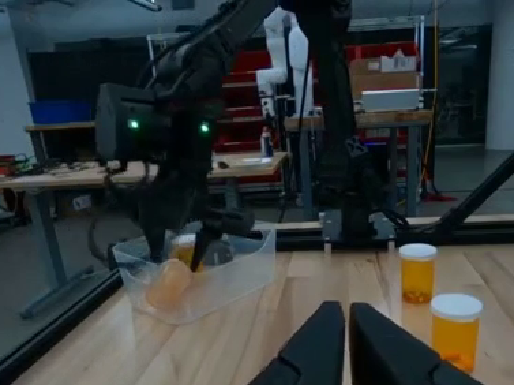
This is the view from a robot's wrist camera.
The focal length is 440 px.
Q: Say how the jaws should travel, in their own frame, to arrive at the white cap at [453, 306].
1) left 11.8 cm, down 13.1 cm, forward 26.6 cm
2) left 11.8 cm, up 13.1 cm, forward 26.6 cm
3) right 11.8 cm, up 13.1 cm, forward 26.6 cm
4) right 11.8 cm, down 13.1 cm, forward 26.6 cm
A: 4)
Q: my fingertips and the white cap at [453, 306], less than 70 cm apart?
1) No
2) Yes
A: 2)
